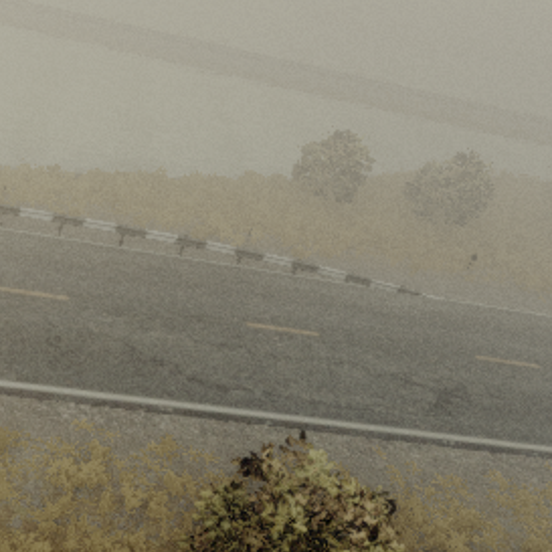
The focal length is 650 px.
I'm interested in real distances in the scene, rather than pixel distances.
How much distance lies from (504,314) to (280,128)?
64.0 feet

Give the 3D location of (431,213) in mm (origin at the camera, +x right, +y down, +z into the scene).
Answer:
(6442, -2623, 30774)

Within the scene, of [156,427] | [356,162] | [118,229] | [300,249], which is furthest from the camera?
[356,162]

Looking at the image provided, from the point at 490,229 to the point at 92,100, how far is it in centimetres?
2110

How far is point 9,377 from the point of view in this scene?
1377 cm

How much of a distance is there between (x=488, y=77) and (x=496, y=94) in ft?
28.6

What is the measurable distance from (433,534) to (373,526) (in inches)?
212

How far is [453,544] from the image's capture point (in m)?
14.0

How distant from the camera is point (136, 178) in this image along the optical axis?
26.1 metres

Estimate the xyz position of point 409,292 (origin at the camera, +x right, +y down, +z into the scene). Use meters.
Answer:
(4.38, 0.65, 24.06)

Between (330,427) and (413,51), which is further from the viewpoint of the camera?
(413,51)

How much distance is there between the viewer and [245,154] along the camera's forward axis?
33.9 m

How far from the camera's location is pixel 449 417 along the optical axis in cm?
1826

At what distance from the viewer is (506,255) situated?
98.0ft

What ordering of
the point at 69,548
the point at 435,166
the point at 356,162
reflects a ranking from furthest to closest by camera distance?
the point at 435,166
the point at 356,162
the point at 69,548

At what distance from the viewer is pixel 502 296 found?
2694 cm

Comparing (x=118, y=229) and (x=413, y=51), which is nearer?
(x=118, y=229)

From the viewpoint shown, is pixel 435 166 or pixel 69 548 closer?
pixel 69 548
